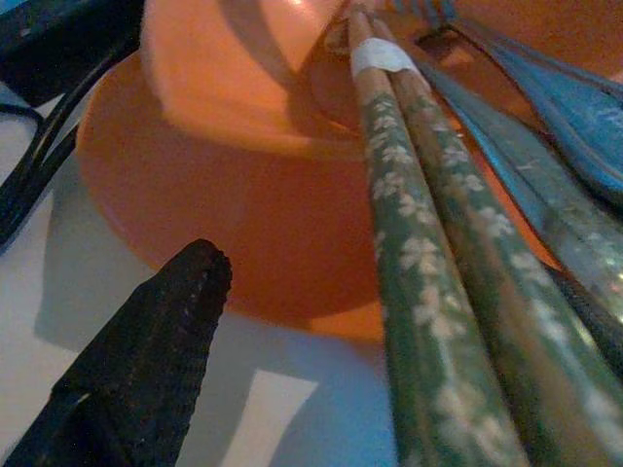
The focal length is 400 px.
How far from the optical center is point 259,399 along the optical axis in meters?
0.125

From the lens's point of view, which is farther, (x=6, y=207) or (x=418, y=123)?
(x=6, y=207)

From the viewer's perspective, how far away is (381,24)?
0.106 meters

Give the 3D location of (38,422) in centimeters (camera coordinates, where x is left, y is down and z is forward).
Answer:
(3.8, 2.6, 5.5)

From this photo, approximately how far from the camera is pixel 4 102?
0.237 m

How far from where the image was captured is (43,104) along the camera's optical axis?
23.3 centimetres

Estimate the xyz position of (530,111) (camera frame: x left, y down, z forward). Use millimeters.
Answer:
(-53, -31, 97)

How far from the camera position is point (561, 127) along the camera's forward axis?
88 mm

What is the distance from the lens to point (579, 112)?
91 mm

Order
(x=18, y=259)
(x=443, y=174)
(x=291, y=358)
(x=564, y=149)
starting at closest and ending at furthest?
(x=443, y=174)
(x=564, y=149)
(x=291, y=358)
(x=18, y=259)

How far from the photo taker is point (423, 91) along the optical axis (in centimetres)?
8.0

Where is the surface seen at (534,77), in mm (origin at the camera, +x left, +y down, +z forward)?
(-57, -41, 101)

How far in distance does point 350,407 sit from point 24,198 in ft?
0.570

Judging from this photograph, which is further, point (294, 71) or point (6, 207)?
point (6, 207)

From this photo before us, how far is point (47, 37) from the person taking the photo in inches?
8.46

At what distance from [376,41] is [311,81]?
1.82 inches

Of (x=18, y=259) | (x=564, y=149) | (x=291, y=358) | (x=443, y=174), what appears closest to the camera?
(x=443, y=174)

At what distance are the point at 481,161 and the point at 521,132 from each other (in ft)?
0.049

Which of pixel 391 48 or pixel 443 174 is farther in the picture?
pixel 391 48

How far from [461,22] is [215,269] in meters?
0.116

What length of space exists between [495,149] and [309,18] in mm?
101

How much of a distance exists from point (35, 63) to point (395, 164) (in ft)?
0.816

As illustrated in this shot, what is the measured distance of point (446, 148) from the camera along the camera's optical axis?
65 mm
